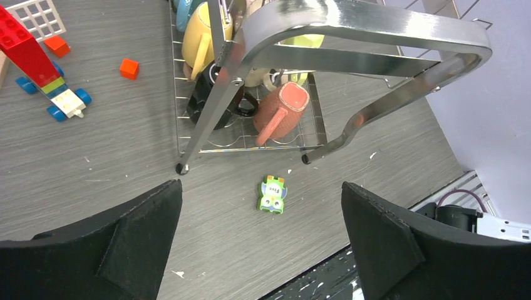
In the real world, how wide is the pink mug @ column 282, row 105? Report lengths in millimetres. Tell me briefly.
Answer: Edge to edge, the pink mug @ column 282, row 105 spans 73 mm.
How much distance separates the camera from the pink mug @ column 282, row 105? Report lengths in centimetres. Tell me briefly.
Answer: The estimated depth of the pink mug @ column 282, row 105 from the camera is 43.6 cm.
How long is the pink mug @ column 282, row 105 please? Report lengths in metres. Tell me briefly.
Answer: Along its longest axis, the pink mug @ column 282, row 105 measures 0.104 m.
